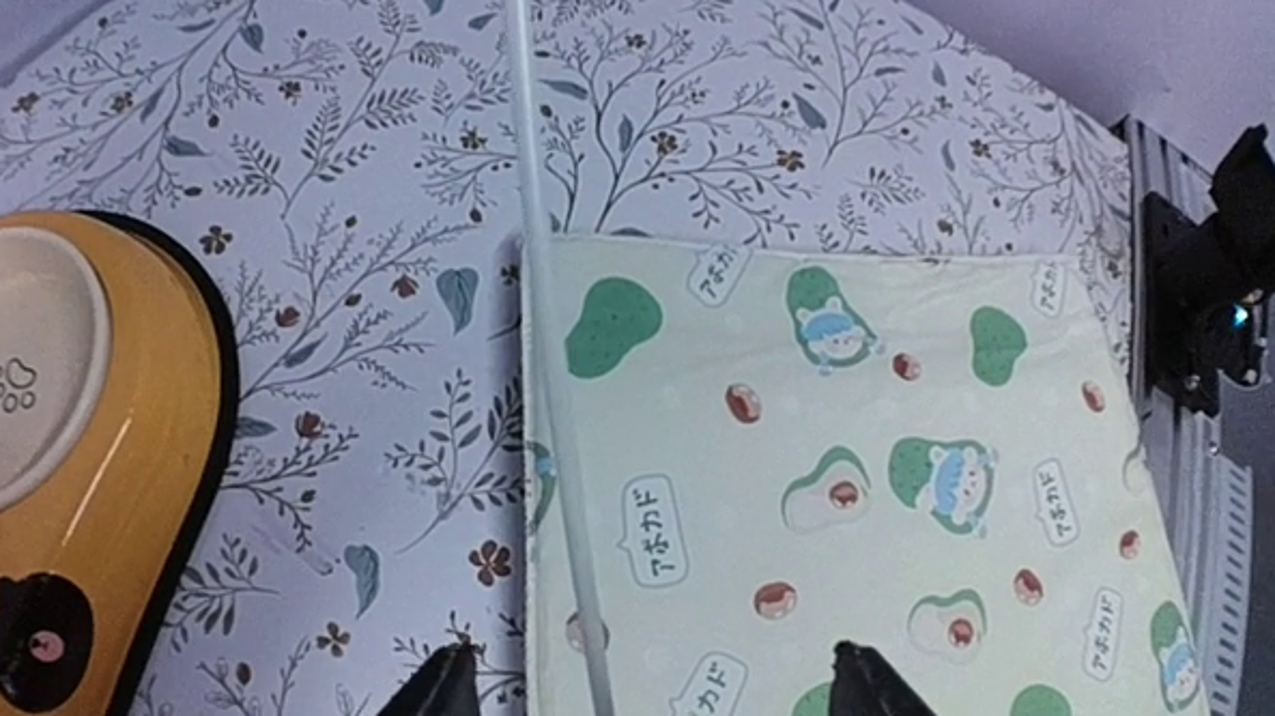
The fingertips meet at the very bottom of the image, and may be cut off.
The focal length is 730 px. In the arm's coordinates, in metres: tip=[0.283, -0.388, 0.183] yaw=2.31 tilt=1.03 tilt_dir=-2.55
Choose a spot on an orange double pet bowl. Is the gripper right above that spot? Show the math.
Orange double pet bowl: pixel (104, 342)
Spot straight below the gripper: (543, 709)
Offset right in the picture: about -0.181 m
Offset up in the picture: about 0.103 m
Picture right, in the arm's axes = (cos(yaw), sin(yaw)) = (cos(2.31), sin(2.31)) = (-0.674, 0.739)
Picture up, in the arm's axes = (-sin(yaw), cos(yaw)) = (-0.739, -0.674)
Move = offset right * picture right + offset up * picture up = -0.181 * (-0.674, 0.739) + 0.103 * (-0.739, -0.674) = (0.046, -0.203) m
Goal = tip + move = (0.283, -0.388) + (0.046, -0.203) = (0.329, -0.591) m
Distance to move = sqrt(0.046^2 + (-0.203)^2) = 0.208 m
Lined up (within 0.02 m)? 0.208 >= 0.02, so no
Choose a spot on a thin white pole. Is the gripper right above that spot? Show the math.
Thin white pole: pixel (570, 495)
Spot straight below the gripper: (543, 709)
Offset right in the picture: about 0.005 m
Offset up in the picture: about 0.080 m
Picture right, in the arm's axes = (cos(yaw), sin(yaw)) = (cos(2.31), sin(2.31)) = (-0.674, 0.739)
Picture up, in the arm's axes = (-sin(yaw), cos(yaw)) = (-0.739, -0.674)
Move = offset right * picture right + offset up * picture up = 0.005 * (-0.674, 0.739) + 0.080 * (-0.739, -0.674) = (-0.062, -0.050) m
Goal = tip + move = (0.283, -0.388) + (-0.062, -0.050) = (0.221, -0.438) m
Distance to move = sqrt((-0.062)^2 + (-0.050)^2) = 0.080 m
Lined up (within 0.02 m)? 0.080 >= 0.02, so no
